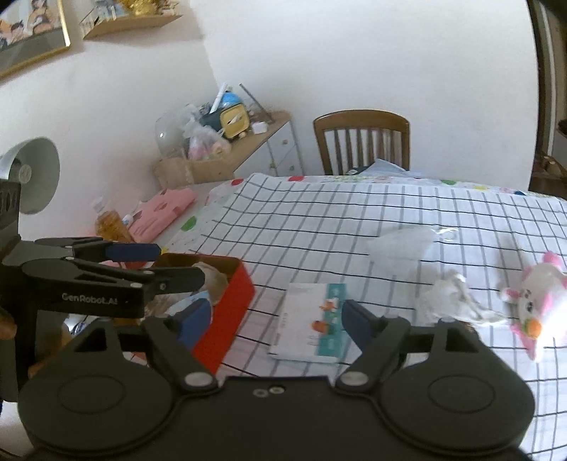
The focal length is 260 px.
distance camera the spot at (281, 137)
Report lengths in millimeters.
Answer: It's 1125 mm away.
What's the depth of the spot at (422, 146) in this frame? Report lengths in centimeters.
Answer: Roughly 105.8 cm.
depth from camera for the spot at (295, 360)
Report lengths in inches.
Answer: 12.0 in, roughly.
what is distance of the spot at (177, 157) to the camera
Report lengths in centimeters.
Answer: It's 82.5 cm away.
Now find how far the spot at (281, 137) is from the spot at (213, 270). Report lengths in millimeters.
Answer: They're about 886 mm apart.
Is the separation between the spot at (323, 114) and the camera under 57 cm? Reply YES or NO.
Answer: NO
